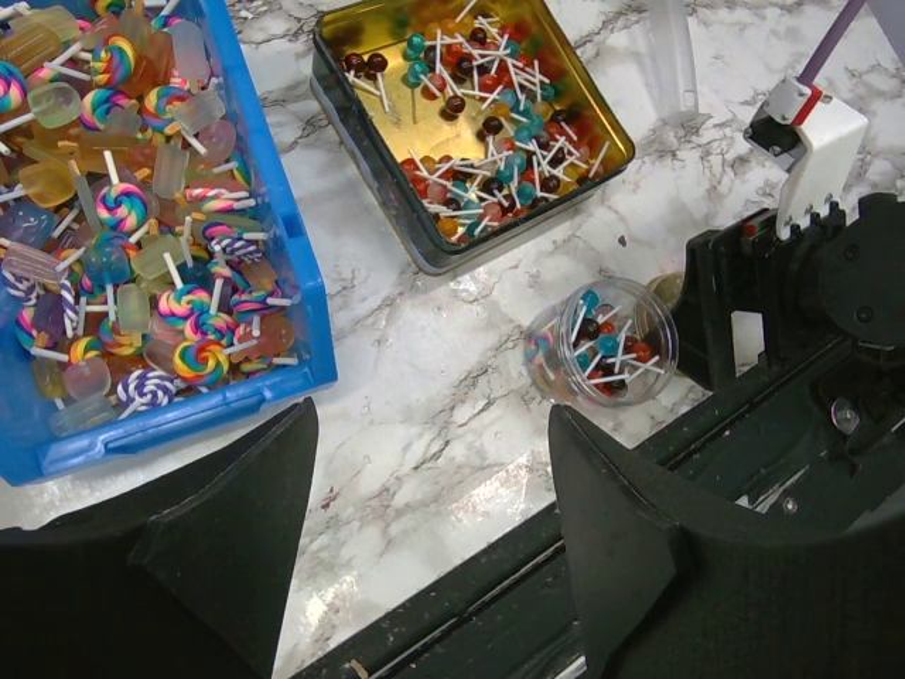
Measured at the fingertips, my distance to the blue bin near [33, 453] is 8 in.
